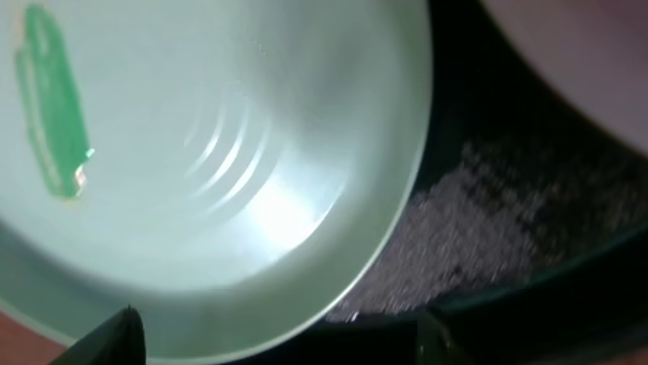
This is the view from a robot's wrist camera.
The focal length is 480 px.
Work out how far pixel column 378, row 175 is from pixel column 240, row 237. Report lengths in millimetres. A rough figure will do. 51 mm.
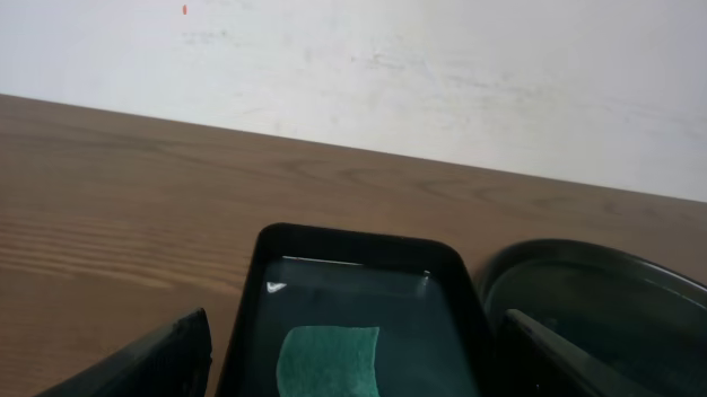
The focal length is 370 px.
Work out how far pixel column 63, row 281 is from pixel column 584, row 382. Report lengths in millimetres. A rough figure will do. 356 mm.
